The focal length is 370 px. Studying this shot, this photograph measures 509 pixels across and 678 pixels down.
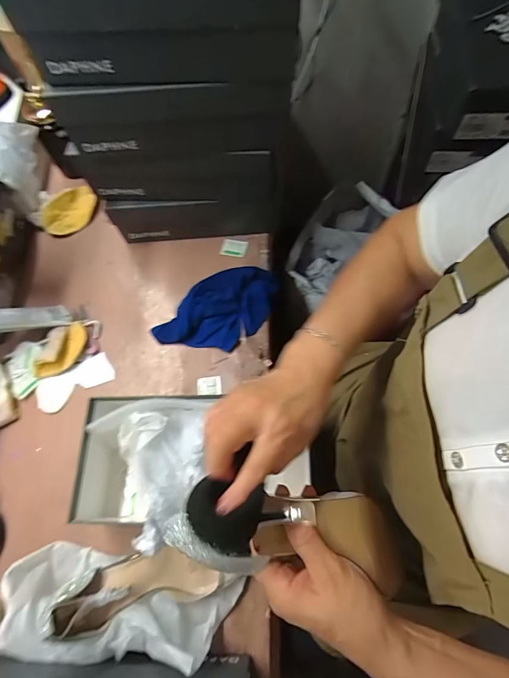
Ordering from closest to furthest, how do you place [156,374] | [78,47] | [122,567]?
[78,47] < [122,567] < [156,374]

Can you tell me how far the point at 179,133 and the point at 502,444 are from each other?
1.622ft

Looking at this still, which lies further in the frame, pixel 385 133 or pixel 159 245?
pixel 385 133

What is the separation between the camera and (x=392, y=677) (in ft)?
0.85

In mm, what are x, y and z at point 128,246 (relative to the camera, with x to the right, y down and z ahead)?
(-238, -175, 699)

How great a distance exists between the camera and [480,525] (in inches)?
10.27

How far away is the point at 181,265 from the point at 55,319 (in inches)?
9.21

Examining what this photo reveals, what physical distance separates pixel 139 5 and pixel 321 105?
27.05 inches

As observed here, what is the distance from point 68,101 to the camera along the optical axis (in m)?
0.45

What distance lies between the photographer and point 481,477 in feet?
0.85

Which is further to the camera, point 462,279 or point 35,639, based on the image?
point 35,639

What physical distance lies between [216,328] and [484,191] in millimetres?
420

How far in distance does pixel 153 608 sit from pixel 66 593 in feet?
0.34

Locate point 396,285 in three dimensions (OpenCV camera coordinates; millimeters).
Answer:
(144, -55, 374)

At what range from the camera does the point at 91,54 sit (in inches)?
15.90

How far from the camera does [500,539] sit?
0.809 feet

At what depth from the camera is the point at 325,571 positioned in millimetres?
277

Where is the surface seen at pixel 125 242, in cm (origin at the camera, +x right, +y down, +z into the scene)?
(-24.5, -18.3, 69.9)

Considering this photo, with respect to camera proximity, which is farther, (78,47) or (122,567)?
(122,567)

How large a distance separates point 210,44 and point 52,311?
0.46m

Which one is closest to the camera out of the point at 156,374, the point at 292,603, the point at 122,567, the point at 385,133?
the point at 292,603

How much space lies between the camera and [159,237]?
69.3 centimetres

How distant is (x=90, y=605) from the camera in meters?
0.40
